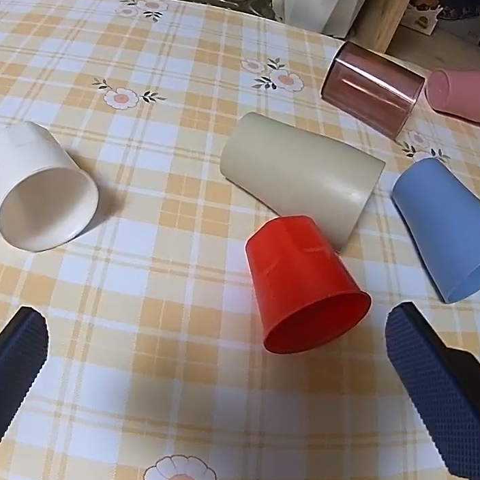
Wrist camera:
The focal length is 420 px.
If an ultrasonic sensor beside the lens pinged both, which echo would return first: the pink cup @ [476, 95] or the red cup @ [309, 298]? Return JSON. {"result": "the red cup"}
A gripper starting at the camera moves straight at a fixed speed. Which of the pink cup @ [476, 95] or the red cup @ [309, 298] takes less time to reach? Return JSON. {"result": "the red cup"}
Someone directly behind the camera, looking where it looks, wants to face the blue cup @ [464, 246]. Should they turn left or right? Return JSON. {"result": "right"}
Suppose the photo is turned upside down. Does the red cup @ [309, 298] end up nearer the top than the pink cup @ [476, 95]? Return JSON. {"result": "yes"}
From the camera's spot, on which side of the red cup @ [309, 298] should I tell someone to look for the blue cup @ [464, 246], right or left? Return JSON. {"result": "right"}
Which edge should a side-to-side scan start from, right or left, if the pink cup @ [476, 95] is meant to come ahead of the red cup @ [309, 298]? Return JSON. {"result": "right"}
